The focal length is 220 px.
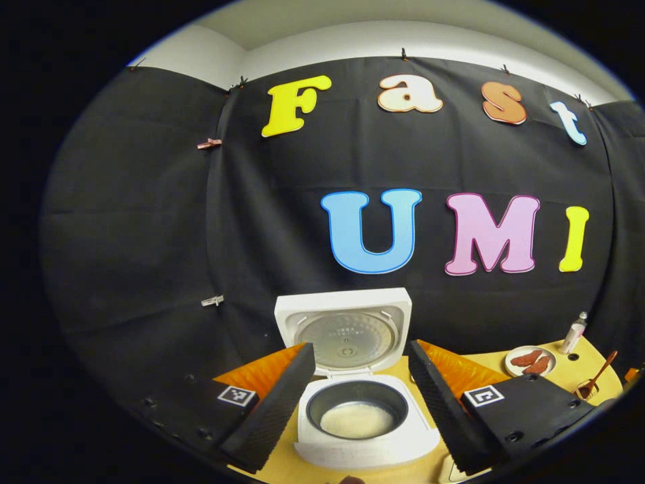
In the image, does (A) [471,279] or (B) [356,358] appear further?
(A) [471,279]

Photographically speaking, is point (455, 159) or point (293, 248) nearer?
point (455, 159)

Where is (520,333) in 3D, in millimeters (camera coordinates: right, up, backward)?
(758, -415, -512)

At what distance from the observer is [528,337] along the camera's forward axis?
0.493 meters

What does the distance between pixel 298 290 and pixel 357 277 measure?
237mm

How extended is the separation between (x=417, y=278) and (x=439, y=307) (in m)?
0.153

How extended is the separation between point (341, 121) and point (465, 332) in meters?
1.019

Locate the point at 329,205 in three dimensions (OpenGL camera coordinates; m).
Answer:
(0.022, 0.147, -0.763)

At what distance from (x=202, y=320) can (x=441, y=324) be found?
93.4cm

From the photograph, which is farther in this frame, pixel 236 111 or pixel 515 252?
pixel 236 111

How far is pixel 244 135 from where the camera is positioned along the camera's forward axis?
0.807 m

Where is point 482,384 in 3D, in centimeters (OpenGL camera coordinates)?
(7.3, -8.0, -6.1)

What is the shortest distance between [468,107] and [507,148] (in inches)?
8.85

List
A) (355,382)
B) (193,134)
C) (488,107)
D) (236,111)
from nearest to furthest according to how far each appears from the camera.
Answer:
(355,382) < (488,107) < (193,134) < (236,111)

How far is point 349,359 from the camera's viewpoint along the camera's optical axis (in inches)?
16.04

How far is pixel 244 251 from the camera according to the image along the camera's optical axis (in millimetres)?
864

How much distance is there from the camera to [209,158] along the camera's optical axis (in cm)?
80.6

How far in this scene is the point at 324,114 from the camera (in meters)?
0.719

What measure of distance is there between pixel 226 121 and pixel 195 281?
803 millimetres

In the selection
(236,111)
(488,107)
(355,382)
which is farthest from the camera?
(236,111)

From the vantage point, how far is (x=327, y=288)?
2.635 feet

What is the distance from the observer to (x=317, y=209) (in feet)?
2.553

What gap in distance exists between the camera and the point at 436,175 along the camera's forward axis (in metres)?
0.615
